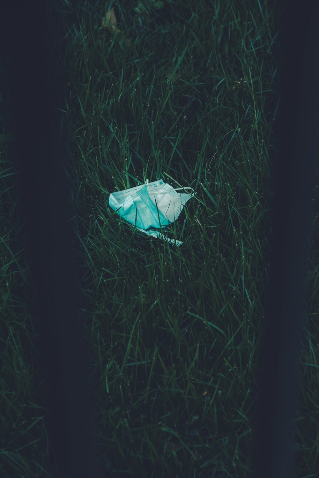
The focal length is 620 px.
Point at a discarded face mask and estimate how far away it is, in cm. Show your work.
Pixel: (150, 206)
Endpoints: (109, 205), (183, 206)
Size in the image = √((183 - 109)² + (206 - 205)²) = 74 px
Real size ≈ 14.5 cm
Distance = focal length × real size / size in the image = 620 × 14.5 / 74 = 121.5 cm
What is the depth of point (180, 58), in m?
1.401
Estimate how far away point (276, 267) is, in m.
0.794
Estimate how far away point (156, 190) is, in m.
1.244
